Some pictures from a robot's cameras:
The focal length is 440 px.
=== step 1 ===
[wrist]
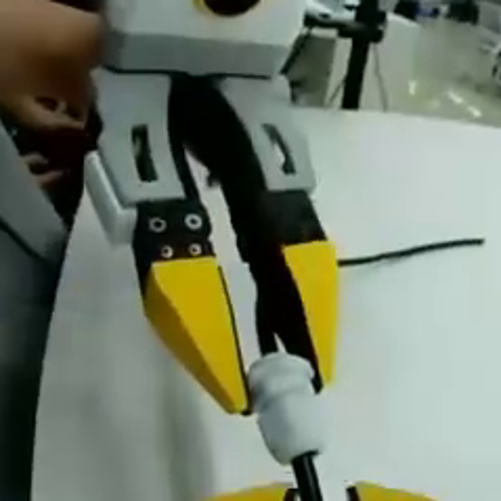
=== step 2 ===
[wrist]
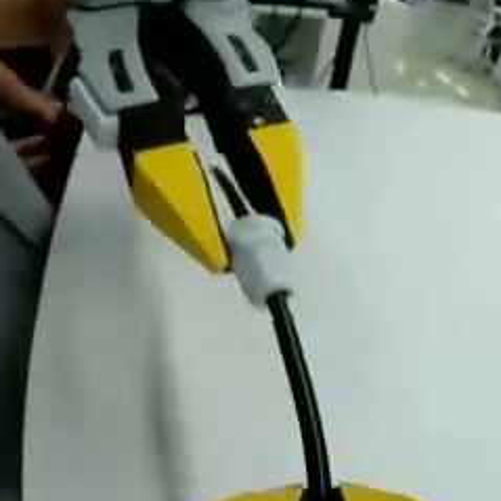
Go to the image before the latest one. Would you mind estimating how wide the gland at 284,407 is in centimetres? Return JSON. {"value_cm": 2}
